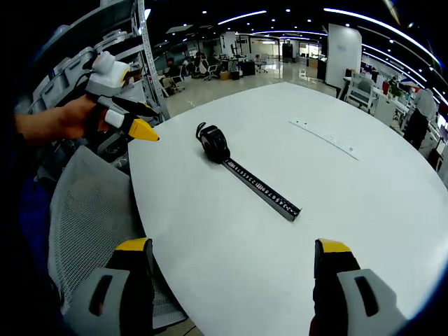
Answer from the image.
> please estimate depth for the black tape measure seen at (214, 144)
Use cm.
35.9cm
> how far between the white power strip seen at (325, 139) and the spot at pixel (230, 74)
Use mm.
4922mm
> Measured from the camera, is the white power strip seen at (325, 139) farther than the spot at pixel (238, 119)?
Nope
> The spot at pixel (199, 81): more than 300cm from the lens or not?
Yep
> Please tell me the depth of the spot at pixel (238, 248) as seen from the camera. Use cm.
23.8cm
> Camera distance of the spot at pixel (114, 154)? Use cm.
124.9cm
